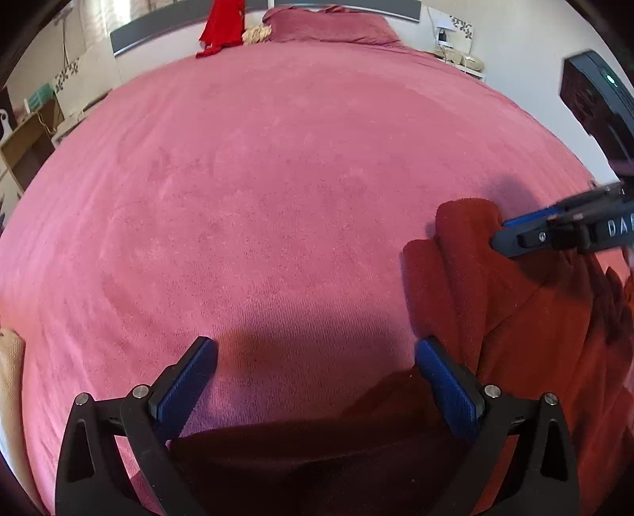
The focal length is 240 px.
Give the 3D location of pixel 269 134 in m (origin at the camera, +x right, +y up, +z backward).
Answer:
(-0.040, 0.113, -0.182)

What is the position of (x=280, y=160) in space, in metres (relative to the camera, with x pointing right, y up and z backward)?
(-0.025, 0.075, -0.159)

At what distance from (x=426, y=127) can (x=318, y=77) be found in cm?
20.0

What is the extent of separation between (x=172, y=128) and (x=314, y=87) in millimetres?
189

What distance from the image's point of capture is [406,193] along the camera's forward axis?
0.477 ft

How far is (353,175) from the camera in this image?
15.3 centimetres

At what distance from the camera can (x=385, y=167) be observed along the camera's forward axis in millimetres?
159

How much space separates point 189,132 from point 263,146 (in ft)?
0.33

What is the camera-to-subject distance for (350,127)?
0.631 ft

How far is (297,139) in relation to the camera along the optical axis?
0.578 feet

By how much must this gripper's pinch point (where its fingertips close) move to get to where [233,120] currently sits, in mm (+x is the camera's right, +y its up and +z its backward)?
(-83, 181, -71)

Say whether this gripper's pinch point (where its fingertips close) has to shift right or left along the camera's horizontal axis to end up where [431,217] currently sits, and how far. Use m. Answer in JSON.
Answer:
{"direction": "right", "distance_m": 0.071}

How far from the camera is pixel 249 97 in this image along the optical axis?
241mm

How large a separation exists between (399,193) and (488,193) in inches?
3.50

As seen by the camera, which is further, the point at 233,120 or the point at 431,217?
the point at 233,120

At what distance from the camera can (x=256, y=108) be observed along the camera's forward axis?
0.712ft

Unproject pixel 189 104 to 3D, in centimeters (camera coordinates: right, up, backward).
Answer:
(-17.5, 22.3, -24.5)

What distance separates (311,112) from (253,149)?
3.44 inches

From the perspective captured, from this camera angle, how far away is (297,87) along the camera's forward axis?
0.26 metres

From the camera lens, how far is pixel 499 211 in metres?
0.14

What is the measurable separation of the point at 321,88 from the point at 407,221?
0.826ft
